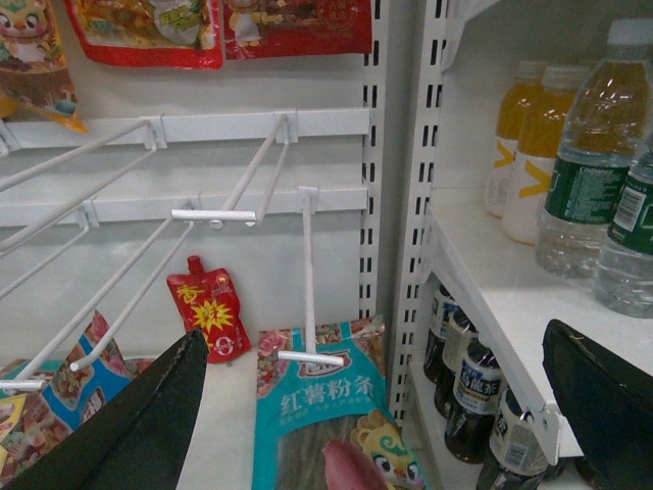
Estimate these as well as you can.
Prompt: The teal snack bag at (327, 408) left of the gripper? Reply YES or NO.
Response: YES

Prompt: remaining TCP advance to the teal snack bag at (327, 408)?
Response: 26.4 centimetres forward.

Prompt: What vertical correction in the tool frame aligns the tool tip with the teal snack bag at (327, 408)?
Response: 35.2 centimetres down.

